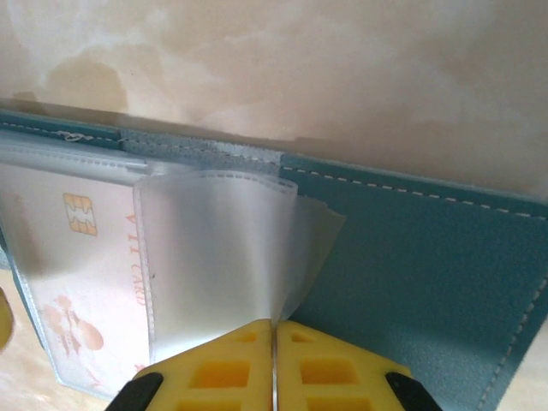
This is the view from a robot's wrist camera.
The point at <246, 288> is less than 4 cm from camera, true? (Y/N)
N.

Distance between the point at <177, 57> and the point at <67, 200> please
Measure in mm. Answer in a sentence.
Measured point to point, the point at <177, 57> and the point at <67, 200> are 51 mm apart.

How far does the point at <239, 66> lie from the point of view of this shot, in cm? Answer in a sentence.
The distance from the camera to the point at <239, 66> is 7.2 cm.

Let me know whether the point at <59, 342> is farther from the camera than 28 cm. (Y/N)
N.

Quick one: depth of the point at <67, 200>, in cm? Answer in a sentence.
The point at <67, 200> sits 9.4 cm from the camera.

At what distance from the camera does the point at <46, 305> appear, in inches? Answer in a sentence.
From where the picture was taken, the point at <46, 305> is about 4.6 in away.

